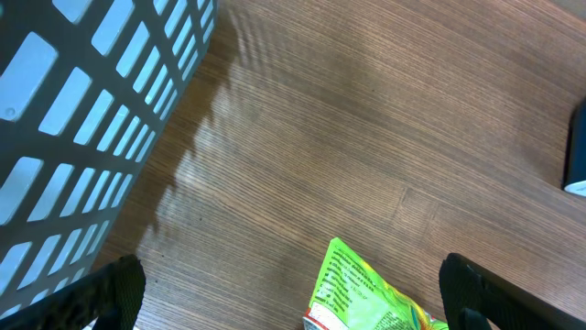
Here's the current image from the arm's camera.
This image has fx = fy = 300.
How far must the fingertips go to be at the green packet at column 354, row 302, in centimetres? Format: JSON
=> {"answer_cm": 18.4}
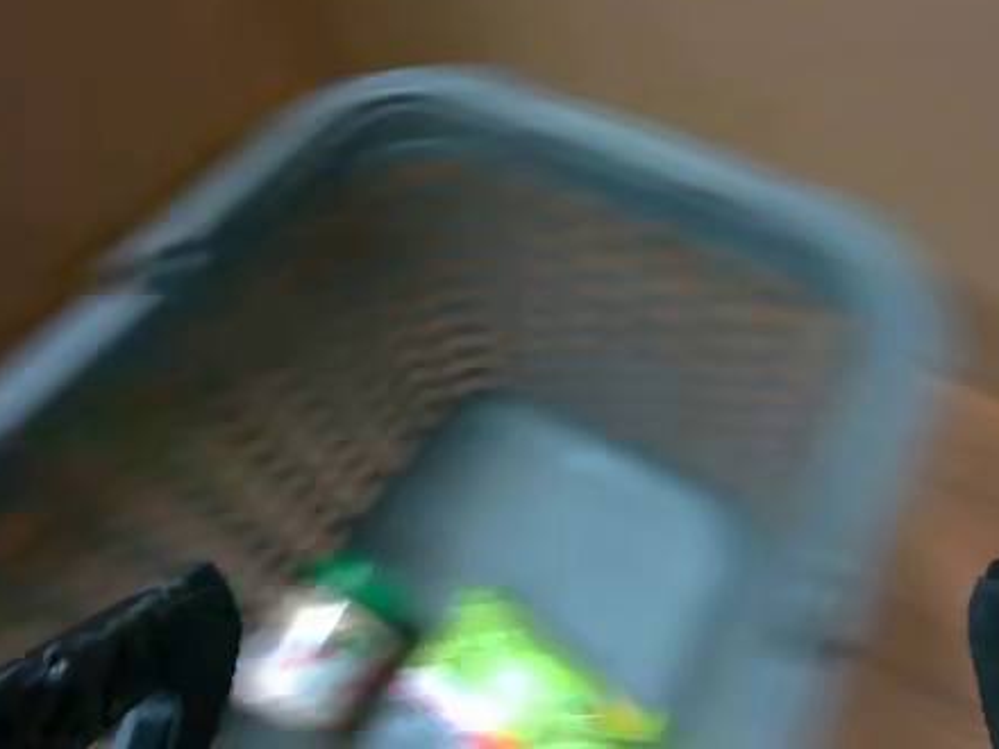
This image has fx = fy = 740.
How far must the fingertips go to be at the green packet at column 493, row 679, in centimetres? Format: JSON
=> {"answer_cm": 39.6}
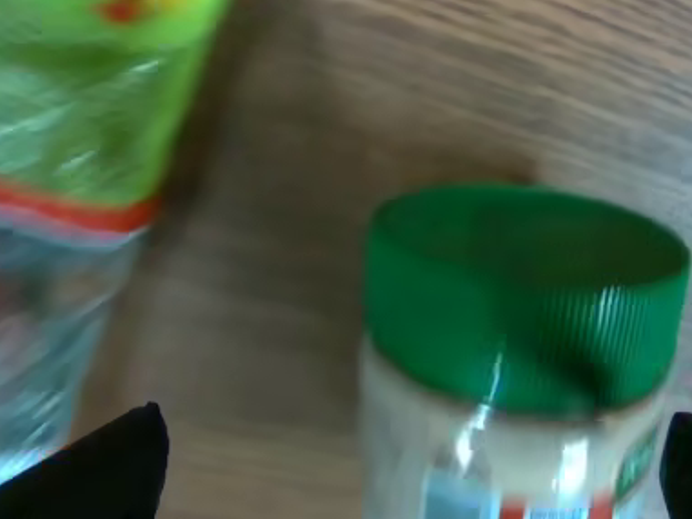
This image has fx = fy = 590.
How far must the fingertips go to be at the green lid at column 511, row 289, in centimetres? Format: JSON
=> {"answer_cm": 2.9}
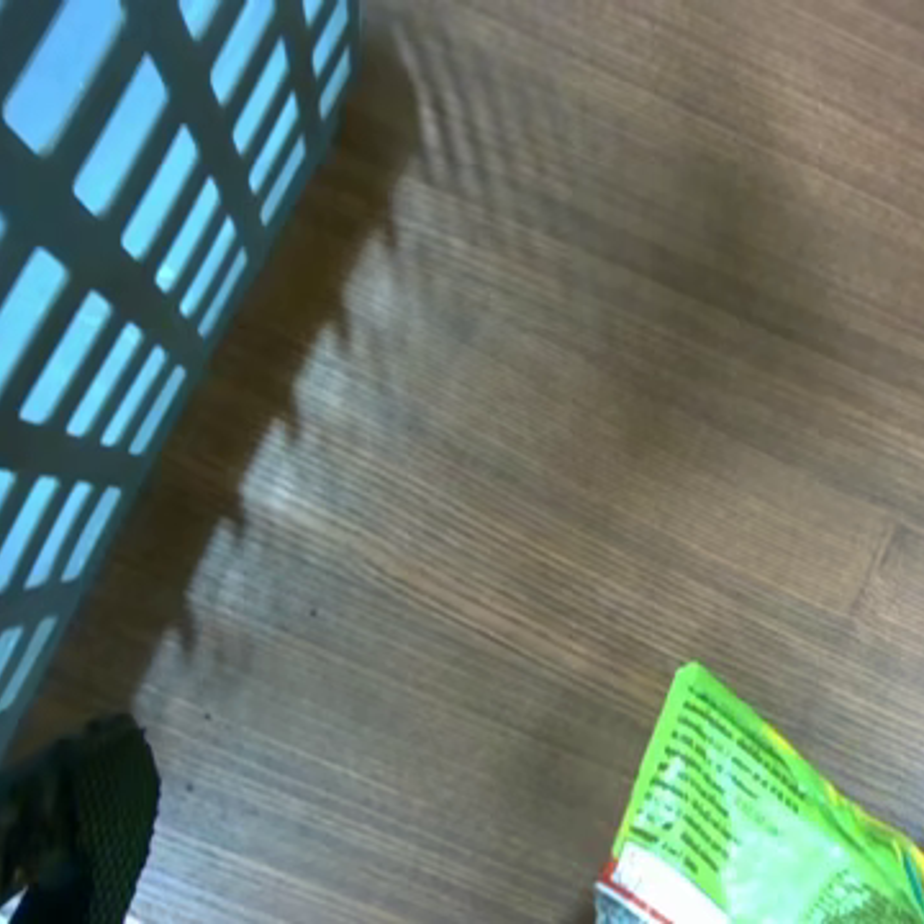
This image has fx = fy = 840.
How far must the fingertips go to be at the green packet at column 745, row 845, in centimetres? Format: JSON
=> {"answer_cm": 18.3}
